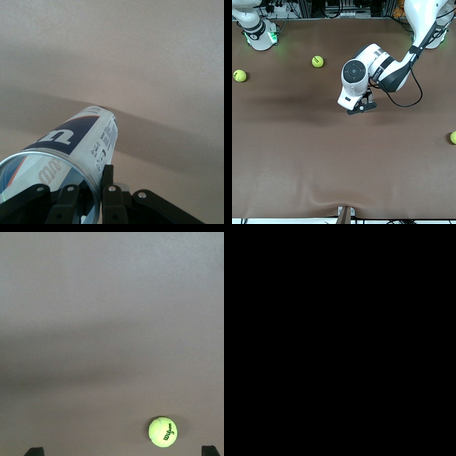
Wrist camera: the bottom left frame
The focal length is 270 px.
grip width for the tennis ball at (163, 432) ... 2.8 inches
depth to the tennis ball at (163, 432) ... 24.3 inches
